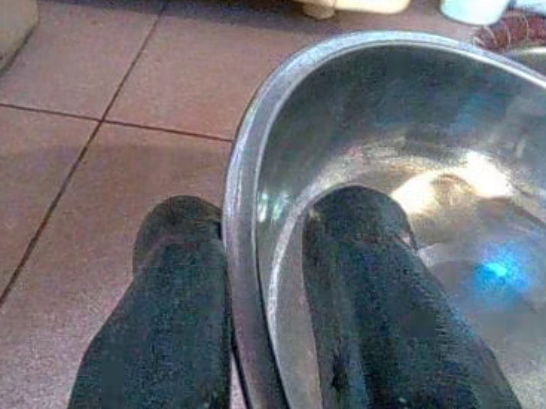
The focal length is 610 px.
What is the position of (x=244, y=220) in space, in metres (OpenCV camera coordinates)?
(-0.004, 0.003, 0.092)

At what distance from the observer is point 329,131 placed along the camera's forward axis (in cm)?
14.5

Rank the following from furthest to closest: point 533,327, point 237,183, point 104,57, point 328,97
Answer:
point 104,57 > point 533,327 > point 328,97 > point 237,183

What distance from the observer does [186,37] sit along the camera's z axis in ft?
0.99

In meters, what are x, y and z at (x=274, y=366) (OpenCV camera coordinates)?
(0.000, 0.021, 0.076)

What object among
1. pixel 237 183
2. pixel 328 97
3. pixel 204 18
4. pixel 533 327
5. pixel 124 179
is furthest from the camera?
pixel 204 18

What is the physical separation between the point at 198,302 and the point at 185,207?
0.094ft

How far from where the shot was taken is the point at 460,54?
0.16 m

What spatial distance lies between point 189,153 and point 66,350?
0.10 meters

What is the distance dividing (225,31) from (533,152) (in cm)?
18.1

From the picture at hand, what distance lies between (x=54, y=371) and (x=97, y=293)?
0.091 feet

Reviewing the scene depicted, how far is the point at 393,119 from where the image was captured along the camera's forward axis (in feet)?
0.54

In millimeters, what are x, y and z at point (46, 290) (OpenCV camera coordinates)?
(-67, 26, 172)

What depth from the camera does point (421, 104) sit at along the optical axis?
165 mm

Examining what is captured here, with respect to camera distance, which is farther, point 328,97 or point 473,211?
point 473,211

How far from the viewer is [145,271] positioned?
78 mm

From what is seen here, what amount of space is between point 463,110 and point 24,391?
0.460 ft

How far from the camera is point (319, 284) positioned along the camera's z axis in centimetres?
8.6

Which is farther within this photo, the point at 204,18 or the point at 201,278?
the point at 204,18

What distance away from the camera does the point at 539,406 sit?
0.452ft

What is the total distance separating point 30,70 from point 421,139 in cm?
17.8

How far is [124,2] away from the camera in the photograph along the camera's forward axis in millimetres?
321

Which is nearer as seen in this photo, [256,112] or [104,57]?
[256,112]
